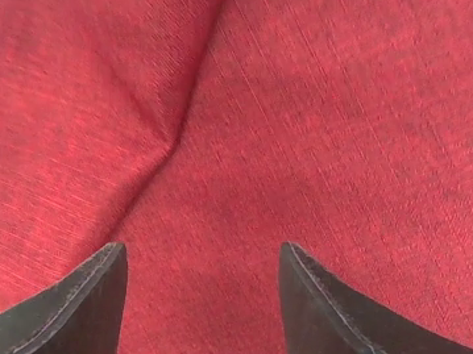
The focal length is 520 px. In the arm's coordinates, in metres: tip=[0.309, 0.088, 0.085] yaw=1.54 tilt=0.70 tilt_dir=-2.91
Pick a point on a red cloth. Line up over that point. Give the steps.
Red cloth: at (356, 63)
Going straight down, the gripper lands at: (241, 201)
Error right in the picture ≈ 0.043 m
Error up in the picture ≈ 0.055 m
Picture right, in the arm's axes = (cos(yaw), sin(yaw)) = (cos(1.54), sin(1.54)) = (0.031, 1.000)
Picture up, in the arm's axes = (-sin(yaw), cos(yaw)) = (-1.000, 0.031)
Move = error right · picture right + error up · picture up = 0.043 · (0.031, 1.000) + 0.055 · (-1.000, 0.031) = (-0.054, 0.045) m
New position = tip + move = (0.309, 0.088) + (-0.054, 0.045) = (0.255, 0.133) m
Length of the move = √((-0.054)² + 0.045²) = 0.070 m
Lined up to begin with (within 0.02 m)? 0.070 ≥ 0.02, so no
